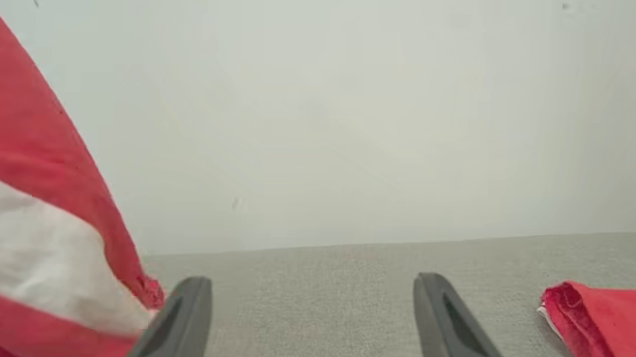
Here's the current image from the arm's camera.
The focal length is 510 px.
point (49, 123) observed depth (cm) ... 21.4
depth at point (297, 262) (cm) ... 43.7
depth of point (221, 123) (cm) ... 60.4
